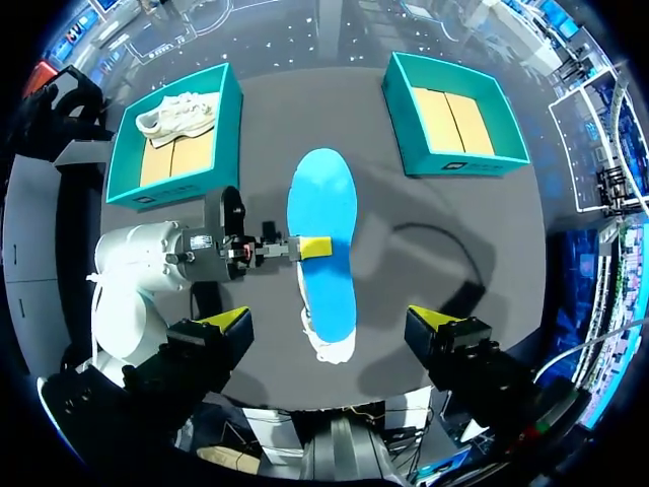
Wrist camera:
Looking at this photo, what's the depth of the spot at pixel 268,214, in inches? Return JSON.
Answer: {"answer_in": 18.8}
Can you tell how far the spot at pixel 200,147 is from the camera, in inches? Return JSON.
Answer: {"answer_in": 18.6}
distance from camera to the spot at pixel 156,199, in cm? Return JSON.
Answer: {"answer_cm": 41.3}
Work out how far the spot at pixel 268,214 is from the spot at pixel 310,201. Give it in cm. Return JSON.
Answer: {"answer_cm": 24.8}
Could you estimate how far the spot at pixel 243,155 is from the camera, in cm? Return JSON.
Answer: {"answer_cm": 48.2}
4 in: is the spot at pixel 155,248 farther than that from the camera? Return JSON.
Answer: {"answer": true}
